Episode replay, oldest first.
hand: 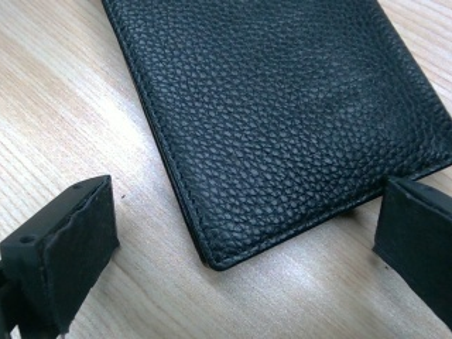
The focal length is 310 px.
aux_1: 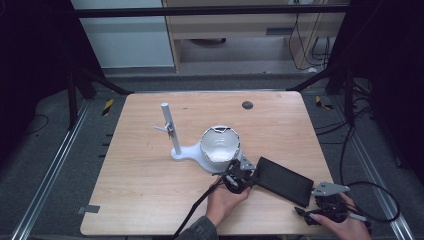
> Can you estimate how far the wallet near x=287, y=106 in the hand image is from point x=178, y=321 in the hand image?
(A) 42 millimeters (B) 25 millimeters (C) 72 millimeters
C
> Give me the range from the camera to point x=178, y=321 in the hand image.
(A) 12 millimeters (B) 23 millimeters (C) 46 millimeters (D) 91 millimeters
D
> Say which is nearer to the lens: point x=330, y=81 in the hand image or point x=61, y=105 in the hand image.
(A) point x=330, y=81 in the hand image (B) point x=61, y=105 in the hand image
A
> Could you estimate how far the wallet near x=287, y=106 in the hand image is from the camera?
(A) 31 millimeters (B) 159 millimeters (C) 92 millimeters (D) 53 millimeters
C
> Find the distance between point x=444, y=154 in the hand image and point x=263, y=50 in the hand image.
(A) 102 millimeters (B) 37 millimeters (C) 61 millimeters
C
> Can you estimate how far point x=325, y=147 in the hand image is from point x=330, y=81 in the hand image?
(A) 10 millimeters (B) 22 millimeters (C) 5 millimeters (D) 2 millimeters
B
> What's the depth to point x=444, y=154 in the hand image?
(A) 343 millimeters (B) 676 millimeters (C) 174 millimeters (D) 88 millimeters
D
